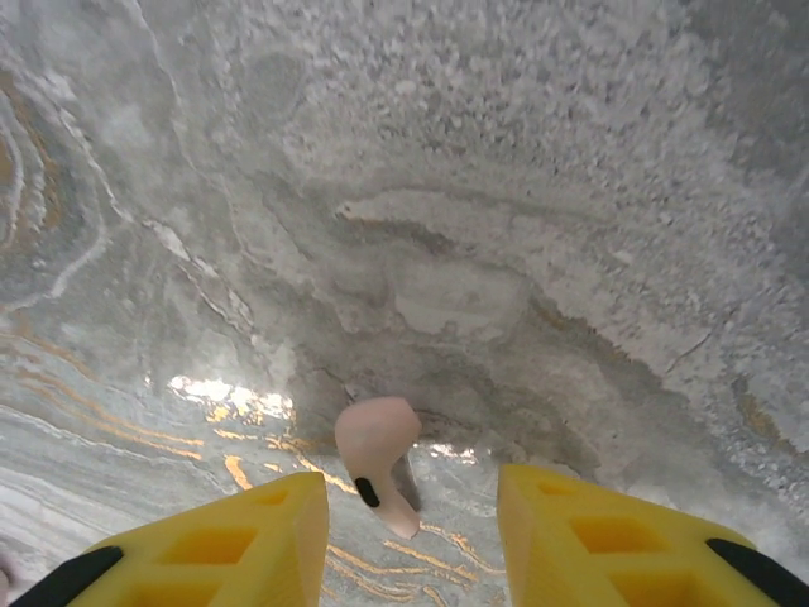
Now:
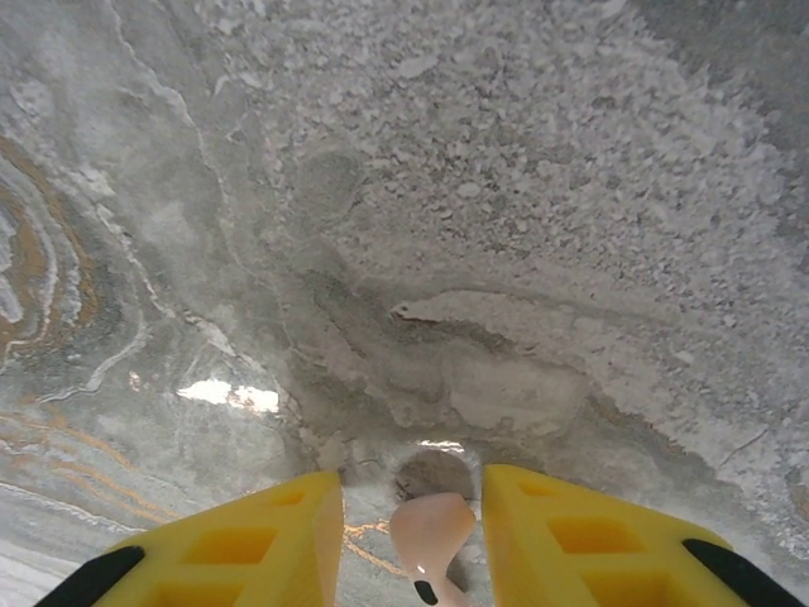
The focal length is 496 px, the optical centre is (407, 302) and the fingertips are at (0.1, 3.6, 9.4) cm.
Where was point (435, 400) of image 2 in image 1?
[380, 304]
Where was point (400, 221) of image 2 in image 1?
[341, 120]
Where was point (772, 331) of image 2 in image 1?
[709, 229]
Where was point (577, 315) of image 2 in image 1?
[514, 213]
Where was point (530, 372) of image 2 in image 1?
[471, 274]
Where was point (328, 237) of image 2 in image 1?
[274, 137]
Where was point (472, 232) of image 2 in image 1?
[409, 129]
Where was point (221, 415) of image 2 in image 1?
[177, 322]
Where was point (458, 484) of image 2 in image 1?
[405, 394]
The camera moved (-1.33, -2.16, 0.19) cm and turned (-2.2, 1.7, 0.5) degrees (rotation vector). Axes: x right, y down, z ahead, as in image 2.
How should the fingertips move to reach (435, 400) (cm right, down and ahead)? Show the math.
In image 1: (380, 304)
Lens distortion: small
Corrected for the turn = (380, 304) rotated by (2.2, -1.7, -0.5) degrees = (365, 285)
Shift in y = 285 - 400 = -115 px
Pixels from centre = 285 - 302 = -17 px
Depth = (focal length × move down - pixels from centre × move ahead) / shift = (496 × (-2.16) - (-17) × 0.19) / (-115) = (-1071.36 - (-3.23)) / (-115) = -1068.13 / (-115) = 9.3 cm
Right of the camera = (x - centre x) × depth / focal length = (435 - 407) × 9.3 / 496 = 0.5 cm
Down from the camera = (y - centre y) × depth / focal length = (400 - 302) × 9.3 / 496 = 1.8 cm
From the fingertips = (right, down, depth) - fingertips = (0.5, 1.8, 9.3) - (0.1, 3.6, 9.4) = (0.4, -1.8, -0.1) cm
Between the fingers? maybe
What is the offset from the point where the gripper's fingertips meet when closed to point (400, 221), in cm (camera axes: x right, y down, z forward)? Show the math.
In image 1: (341, 120)
Lens distortion: small
Corrected for the turn = (341, 120) rotated by (2.2, -1.7, -0.5) degrees = (323, 98)
Shift in y = 98 - 221 = -123 px
Pixels from centre = 98 - 302 = -204 px
Depth = (focal length × move down - pixels from centre × move ahead) / shift = (496 × (-2.16) - (-204) × 0.19) / (-123) = (-1071.36 - (-38.76)) / (-123) = -1032.6 / (-123) = 8.4 cm
Right of the camera = (x - centre x) × depth / focal length = (400 - 407) × 8.4 / 496 = -0.1 cm
Down from the camera = (y - centre y) × depth / focal length = (221 - 302) × 8.4 / 496 = -1.4 cm
From the fingertips = (right, down, depth) - fingertips = (-0.1, -1.4, 8.4) - (0.1, 3.6, 9.4) = (-0.2, -5.0, -1.0) cm
Between the fingers? no
